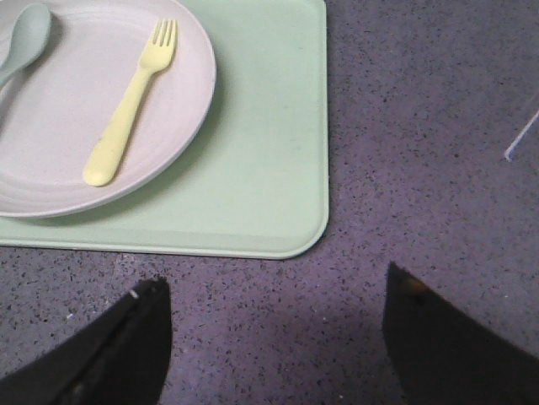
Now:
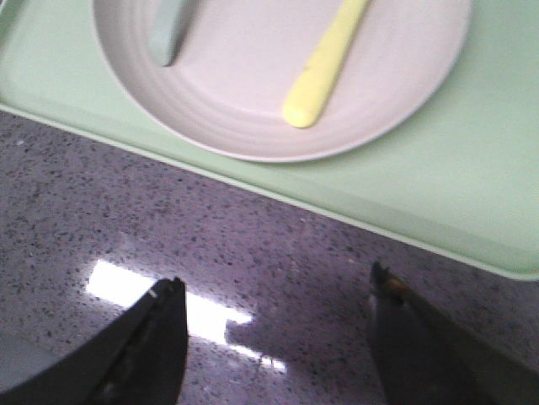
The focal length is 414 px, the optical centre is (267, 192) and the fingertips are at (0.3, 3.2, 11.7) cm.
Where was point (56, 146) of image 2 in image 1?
out of view
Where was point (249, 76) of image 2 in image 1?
[53, 155]
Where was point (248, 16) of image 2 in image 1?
[51, 111]
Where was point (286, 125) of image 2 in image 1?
[88, 186]
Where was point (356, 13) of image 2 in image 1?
[140, 92]
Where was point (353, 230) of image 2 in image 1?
[158, 259]
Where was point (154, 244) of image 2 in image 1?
out of view
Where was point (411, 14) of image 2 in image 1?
[184, 88]
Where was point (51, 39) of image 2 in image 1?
out of view
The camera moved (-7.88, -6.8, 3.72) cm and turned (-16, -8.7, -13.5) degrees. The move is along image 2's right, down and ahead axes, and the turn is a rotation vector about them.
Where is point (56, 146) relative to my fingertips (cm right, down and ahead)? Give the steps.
Same point in image 1: out of view, so can't triangulate
Depth by eye ~ 27.1 cm
Right of the camera ~ -13.6 cm
Down from the camera ~ -3.0 cm
Offset = (right, down, depth) - fingertips = (-13.6, -3.0, 27.1) - (0.3, 3.2, 11.7) = (-13.9, -6.2, 15.4) cm
Between the fingers? no
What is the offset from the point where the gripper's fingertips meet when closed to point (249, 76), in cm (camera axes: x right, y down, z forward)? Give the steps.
Same point in image 1: (53, 155)
Lens distortion: small
Without the rotation = (53, 155) rotated by (16, 8.7, 13.5) degrees = (142, -5)
Parallax in x = 142 - 249 = -107 px
Pixels from centre = 142 - 267 = -125 px
Depth = (focal length * move right - pixels from centre * move ahead) / parallax = (414 * (-7.88) - (-125) * 3.72) / (-107) = (-3262.32 - (-465)) / (-107) = -2797.32 / (-107) = 26.1 cm
Right of the camera = (x - centre x) * depth / focal length = (249 - 267) * 26.1 / 414 = -1.1 cm
Down from the camera = (y - centre y) * depth / focal length = (76 - 192) * 26.1 / 414 = -7.3 cm
Offset = (right, down, depth) - fingertips = (-1.1, -7.3, 26.1) - (0.3, 3.2, 11.7) = (-1.4, -10.5, 14.4) cm
Between the fingers? no
